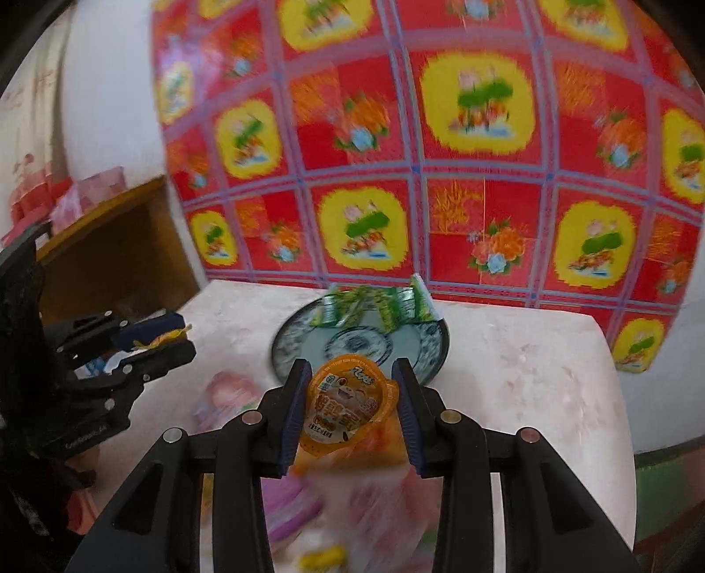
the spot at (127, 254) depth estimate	20 inches
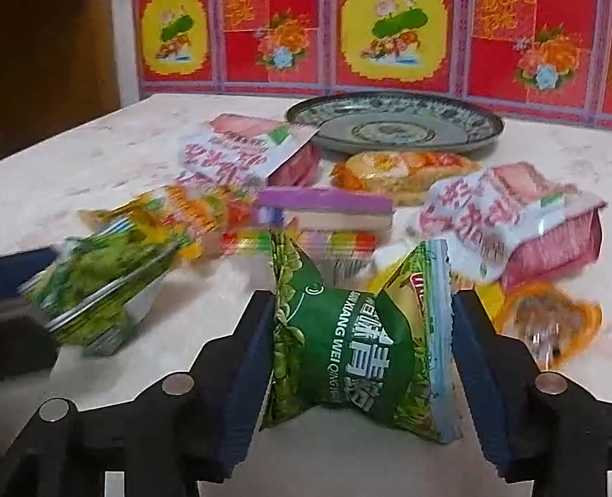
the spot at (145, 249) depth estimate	6 inches
